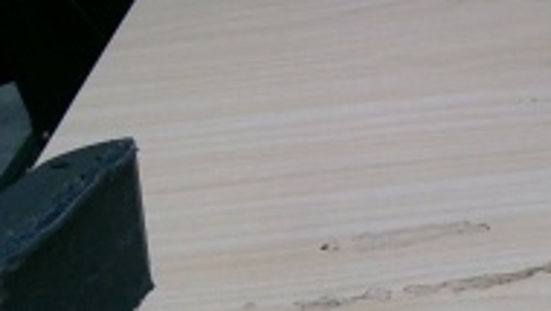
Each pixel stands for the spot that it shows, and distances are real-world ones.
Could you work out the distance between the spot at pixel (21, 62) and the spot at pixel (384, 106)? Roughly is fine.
116 cm
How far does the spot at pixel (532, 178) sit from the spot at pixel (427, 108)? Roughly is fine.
7 cm
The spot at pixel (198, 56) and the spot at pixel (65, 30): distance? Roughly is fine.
102 cm
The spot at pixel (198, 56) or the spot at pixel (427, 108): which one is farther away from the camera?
The spot at pixel (198, 56)
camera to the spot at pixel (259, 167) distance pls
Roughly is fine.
27 cm
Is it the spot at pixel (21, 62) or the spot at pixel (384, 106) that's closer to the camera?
The spot at pixel (384, 106)
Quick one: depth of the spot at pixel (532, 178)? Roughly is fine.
23 cm
